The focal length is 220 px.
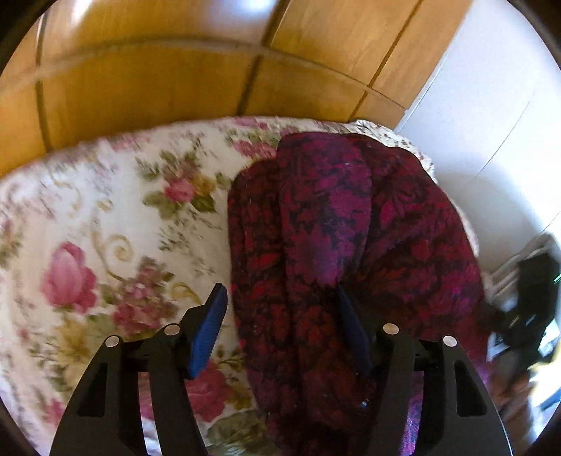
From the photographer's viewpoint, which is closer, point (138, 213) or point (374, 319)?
point (374, 319)

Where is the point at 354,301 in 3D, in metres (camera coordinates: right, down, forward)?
(0.034, 0.031, 0.094)

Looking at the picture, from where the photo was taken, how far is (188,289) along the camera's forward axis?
15.7 centimetres

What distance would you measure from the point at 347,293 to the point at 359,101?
68.1 cm

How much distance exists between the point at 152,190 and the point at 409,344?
239 millimetres

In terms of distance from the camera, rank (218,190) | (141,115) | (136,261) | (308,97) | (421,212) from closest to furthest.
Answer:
(421,212)
(136,261)
(218,190)
(141,115)
(308,97)

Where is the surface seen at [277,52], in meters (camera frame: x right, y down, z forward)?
(-0.007, -0.352, 0.309)

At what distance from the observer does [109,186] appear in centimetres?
17.3

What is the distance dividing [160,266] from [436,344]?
0.190 metres

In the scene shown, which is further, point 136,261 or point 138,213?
point 138,213

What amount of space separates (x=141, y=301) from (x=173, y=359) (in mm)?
102

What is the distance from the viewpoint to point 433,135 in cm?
70.7

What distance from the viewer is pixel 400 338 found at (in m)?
0.067

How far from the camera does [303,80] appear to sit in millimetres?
403

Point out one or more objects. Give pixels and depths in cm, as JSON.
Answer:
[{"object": "dark red patterned garment", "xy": [337, 246], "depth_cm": 11.4}, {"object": "floral bedspread", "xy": [105, 218], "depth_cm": 15.5}]

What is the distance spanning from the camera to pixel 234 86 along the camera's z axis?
0.336 meters

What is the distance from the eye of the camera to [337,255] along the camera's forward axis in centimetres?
11.4

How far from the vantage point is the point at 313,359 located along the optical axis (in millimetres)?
87
